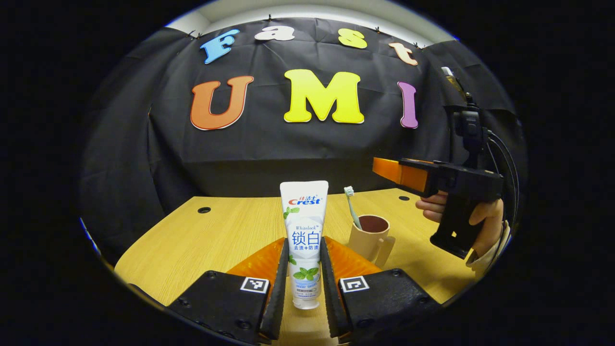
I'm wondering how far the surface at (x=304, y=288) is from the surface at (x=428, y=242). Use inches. Approx. 14.0 in
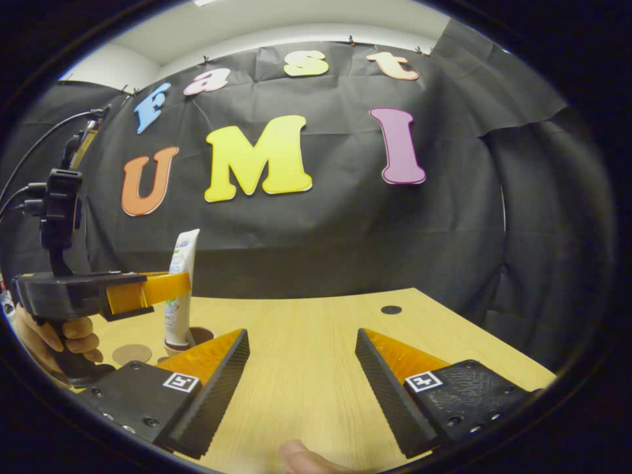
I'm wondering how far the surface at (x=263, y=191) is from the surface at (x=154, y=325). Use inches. Approx. 20.4 in
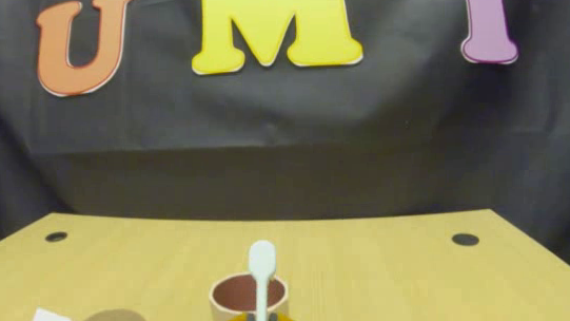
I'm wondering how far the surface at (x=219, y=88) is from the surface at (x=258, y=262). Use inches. Approx. 22.5 in
